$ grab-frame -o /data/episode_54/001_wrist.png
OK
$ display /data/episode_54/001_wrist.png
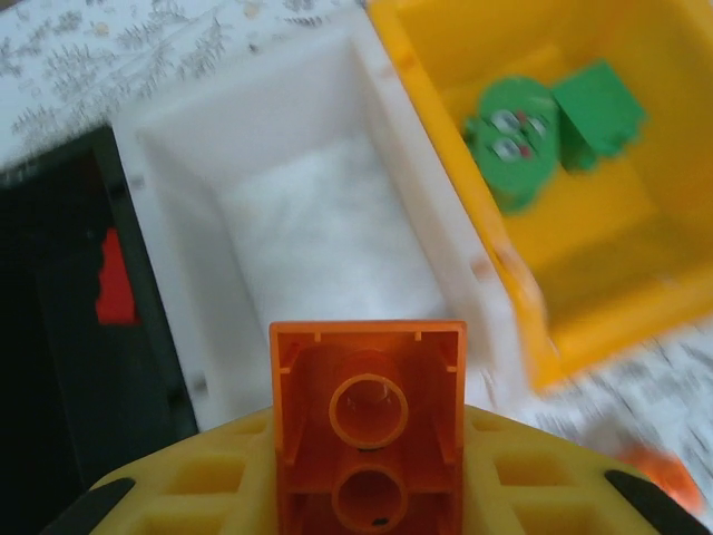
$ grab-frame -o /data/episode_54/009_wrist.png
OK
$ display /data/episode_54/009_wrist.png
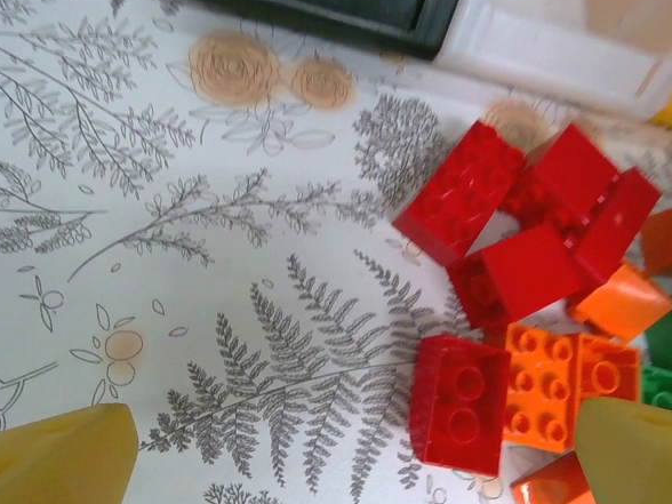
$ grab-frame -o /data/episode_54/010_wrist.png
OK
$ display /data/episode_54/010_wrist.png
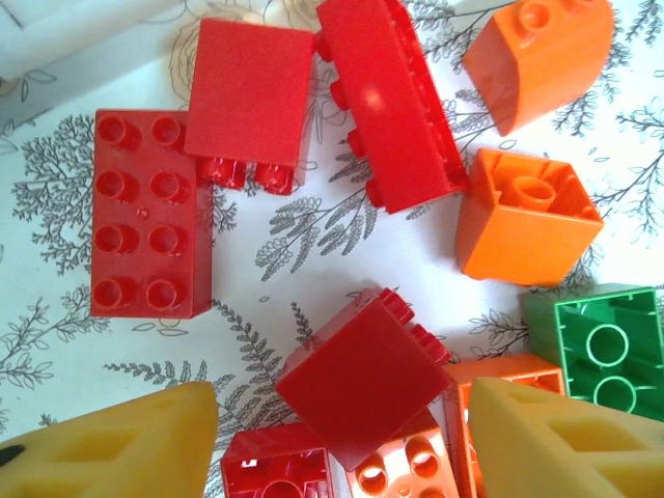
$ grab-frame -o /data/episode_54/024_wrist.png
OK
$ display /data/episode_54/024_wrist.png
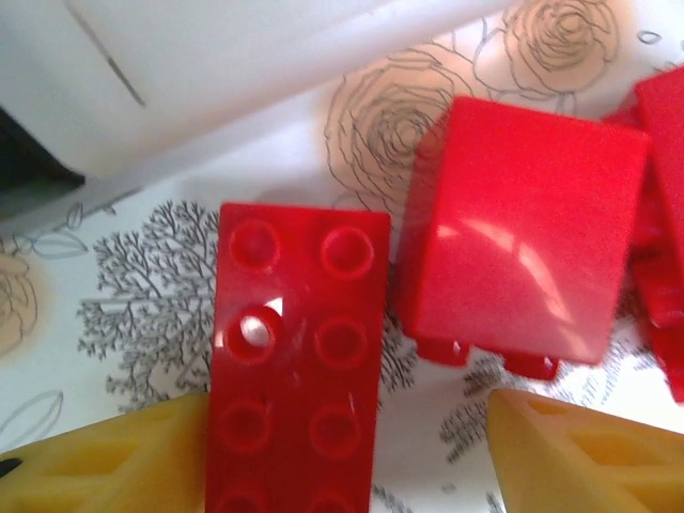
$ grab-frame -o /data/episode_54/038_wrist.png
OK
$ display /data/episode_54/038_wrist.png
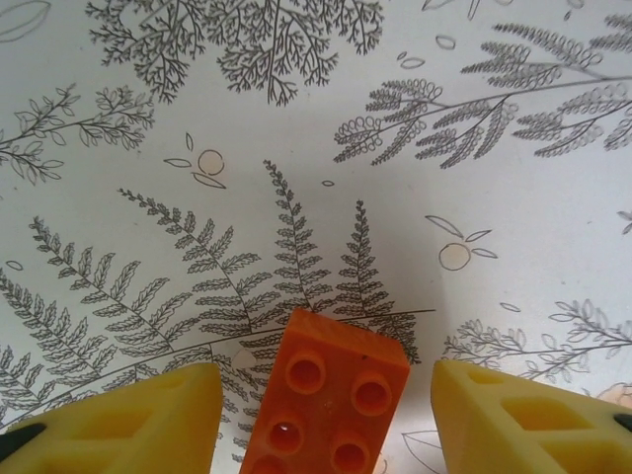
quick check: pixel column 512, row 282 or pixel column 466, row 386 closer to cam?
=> pixel column 466, row 386
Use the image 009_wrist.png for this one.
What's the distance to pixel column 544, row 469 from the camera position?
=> 189 millimeters
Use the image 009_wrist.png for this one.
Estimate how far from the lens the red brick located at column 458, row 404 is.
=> 169 millimeters
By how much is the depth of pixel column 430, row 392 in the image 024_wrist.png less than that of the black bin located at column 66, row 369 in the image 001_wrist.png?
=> 148 millimeters
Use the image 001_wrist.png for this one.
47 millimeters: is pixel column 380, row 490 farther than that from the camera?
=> yes
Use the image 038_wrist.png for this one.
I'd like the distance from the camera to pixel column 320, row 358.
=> 90 millimeters
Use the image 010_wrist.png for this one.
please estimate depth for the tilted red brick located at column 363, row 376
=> 108 millimeters
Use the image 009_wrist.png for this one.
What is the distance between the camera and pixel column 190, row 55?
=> 202 millimeters
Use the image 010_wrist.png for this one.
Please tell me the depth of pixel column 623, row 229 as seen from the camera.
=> 143 millimeters
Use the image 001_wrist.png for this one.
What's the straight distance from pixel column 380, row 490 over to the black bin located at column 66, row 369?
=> 242 millimeters
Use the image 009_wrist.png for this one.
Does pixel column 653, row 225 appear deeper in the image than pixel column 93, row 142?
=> yes
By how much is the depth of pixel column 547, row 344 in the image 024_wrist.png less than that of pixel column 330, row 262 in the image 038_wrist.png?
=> 44 millimeters
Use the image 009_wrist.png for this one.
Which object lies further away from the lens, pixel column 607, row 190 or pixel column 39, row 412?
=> pixel column 607, row 190
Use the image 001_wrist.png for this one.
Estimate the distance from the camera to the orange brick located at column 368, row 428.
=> 75 millimeters
